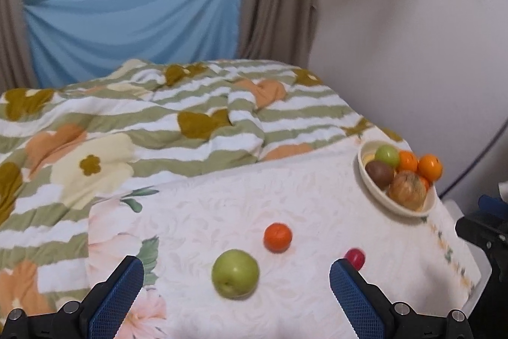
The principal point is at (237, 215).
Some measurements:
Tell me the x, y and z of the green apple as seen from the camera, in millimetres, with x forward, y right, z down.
(229, -3, 81)
